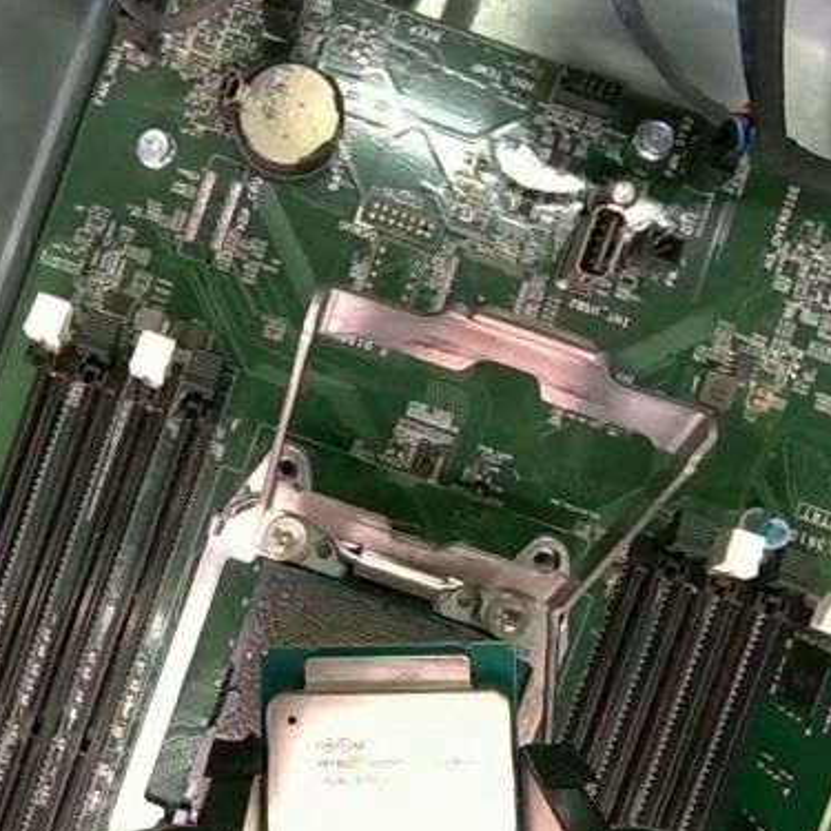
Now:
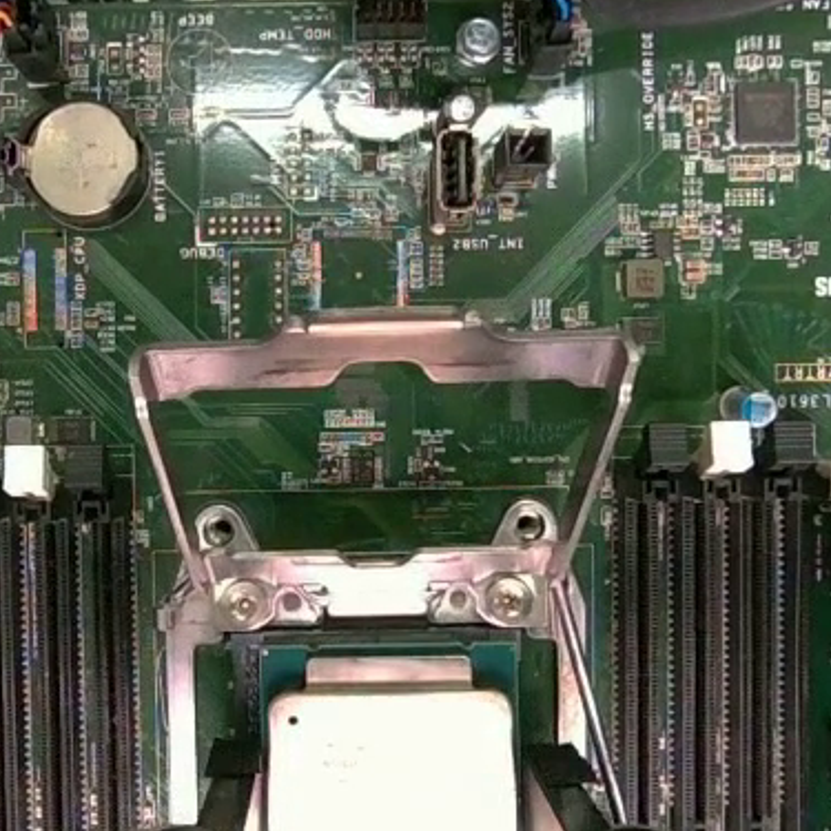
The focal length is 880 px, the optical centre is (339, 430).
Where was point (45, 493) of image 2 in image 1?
[160, 381]
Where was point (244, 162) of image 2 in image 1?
[421, 168]
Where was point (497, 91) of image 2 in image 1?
[652, 188]
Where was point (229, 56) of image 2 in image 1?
[441, 74]
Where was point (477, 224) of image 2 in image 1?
[596, 293]
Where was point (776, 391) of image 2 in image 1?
[792, 524]
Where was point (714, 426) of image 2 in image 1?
[736, 532]
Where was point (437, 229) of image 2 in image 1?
[561, 284]
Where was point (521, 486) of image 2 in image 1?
[551, 525]
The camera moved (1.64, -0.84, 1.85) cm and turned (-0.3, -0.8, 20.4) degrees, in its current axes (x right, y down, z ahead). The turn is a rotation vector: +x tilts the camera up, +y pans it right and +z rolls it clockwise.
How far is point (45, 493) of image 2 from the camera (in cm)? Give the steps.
In image 1: (160, 381)
Lens distortion: small
Corrected for the turn = (160, 381) rotated by (0.3, 0.8, -20.4) degrees = (166, 440)
Disparity in x = 166 − 45 = 121 px
Pixels from centre = 166 − 339 = -173 px
Depth = (focal length × move right − pixels from centre × move ahead) ÷ disparity = (880 × 1.64 − (-173) × 1.85) ÷ 121 = (1443.2 − (-320.05)) ÷ 121 = 1763.25 ÷ 121 = 14.6 cm
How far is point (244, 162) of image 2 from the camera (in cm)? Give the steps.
In image 1: (421, 168)
Lens distortion: small
Corrected for the turn = (421, 168) rotated by (0.3, 0.8, -20.4) degrees = (336, 149)
Disparity in x = 336 − 244 = 92 px
Pixels from centre = 336 − 339 = -3 px
Depth = (focal length × move right − pixels from centre × move ahead) ÷ disparity = (880 × 1.64 − (-3) × 1.85) ÷ 92 = (1443.2 − (-5.55)) ÷ 92 = 1448.75 ÷ 92 = 15.7 cm
